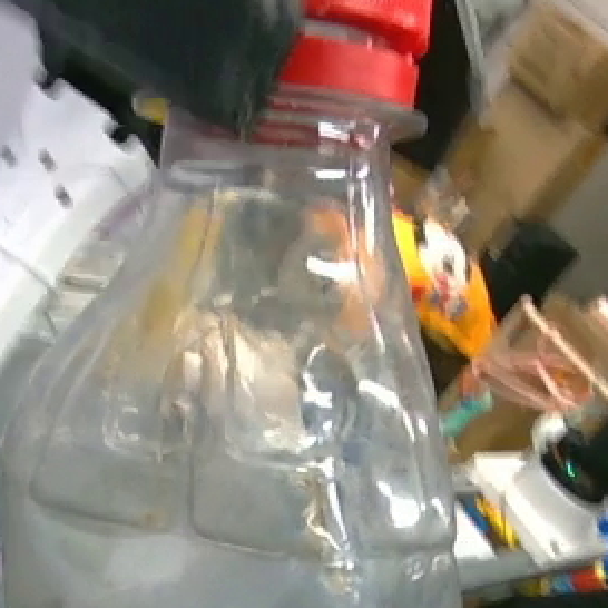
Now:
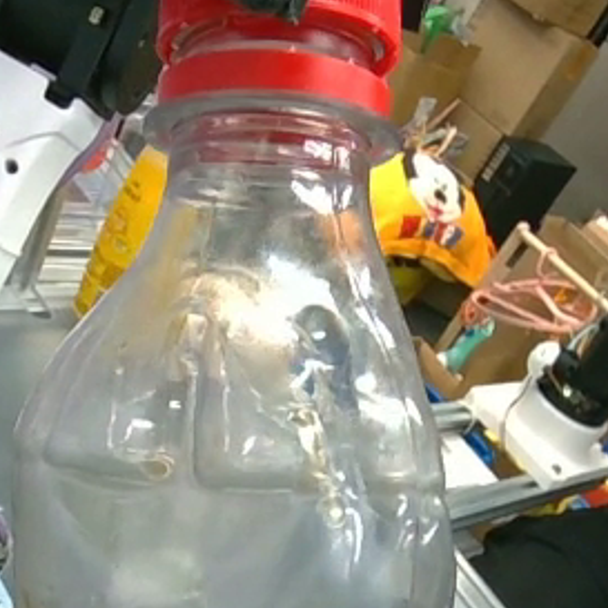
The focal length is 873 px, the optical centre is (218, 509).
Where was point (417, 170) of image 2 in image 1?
[427, 238]
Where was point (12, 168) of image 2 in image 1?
[61, 196]
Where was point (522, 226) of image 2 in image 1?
[525, 300]
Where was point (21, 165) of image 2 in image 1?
[70, 195]
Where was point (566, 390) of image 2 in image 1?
[568, 467]
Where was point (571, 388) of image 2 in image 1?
[572, 465]
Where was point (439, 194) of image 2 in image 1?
[447, 265]
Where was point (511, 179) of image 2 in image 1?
[517, 260]
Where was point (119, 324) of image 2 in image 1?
moved
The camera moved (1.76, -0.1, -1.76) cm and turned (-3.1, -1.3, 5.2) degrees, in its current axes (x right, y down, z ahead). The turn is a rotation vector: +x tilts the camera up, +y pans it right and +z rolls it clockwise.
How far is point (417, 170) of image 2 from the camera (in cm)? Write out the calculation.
In image 1: (427, 238)
Lens distortion: small
Without the rotation = (427, 238) rotated by (3.1, 1.3, -5.2) degrees = (424, 164)
Shift in x = 424 − 417 = 7 px, too small to triangulate
Depth by eye ≈ 283.9 cm
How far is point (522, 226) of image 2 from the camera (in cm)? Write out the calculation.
In image 1: (525, 300)
Lens distortion: small
Without the rotation = (525, 300) rotated by (3.1, 1.3, -5.2) degrees = (529, 219)
Shift in x = 529 − 522 = 7 px, too small to triangulate
Depth by eye ≈ 259.2 cm
